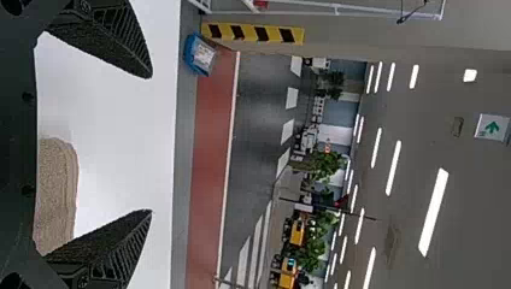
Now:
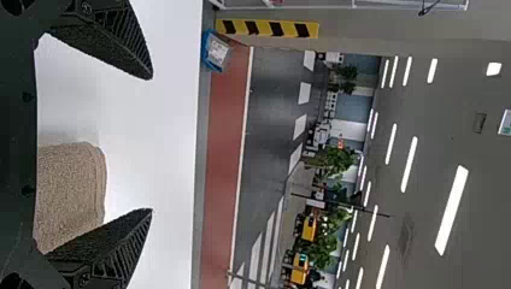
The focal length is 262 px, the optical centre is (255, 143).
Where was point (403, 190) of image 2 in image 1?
[388, 194]
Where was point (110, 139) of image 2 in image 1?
[82, 135]
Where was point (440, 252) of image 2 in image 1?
[423, 253]
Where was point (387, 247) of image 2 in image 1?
[373, 249]
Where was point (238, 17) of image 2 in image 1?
[223, 21]
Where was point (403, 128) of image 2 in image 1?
[387, 132]
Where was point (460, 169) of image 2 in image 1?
[441, 172]
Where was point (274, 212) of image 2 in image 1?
[262, 216]
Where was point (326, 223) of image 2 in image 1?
[314, 227]
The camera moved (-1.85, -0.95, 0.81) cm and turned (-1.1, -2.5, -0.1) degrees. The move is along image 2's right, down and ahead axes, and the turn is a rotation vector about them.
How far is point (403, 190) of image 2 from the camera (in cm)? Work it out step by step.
Match in image 1: (388, 194)
Lens distortion: small
Corrected for the turn = (388, 194) rotated by (1.1, 2.5, 0.1) degrees = (402, 190)
Disparity in x = 402 - 403 = -1 px, too small to triangulate
Depth: about 569.2 cm
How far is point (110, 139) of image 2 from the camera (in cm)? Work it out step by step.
Match in image 1: (82, 135)
Lens distortion: small
Corrected for the turn = (82, 135) rotated by (1.1, 2.5, 0.1) degrees = (98, 130)
Disparity in x = 98 - 110 = -12 px
Pixels from centre = 98 - 255 = -157 px
Depth = (focal length * move right - pixels from centre * move ahead) / disparity = (262 * (-1.85) - (-157) * 0.81) / (-12) = (-484.7 - (-127.17)) / (-12) = -357.53 / (-12) = 29.8 cm
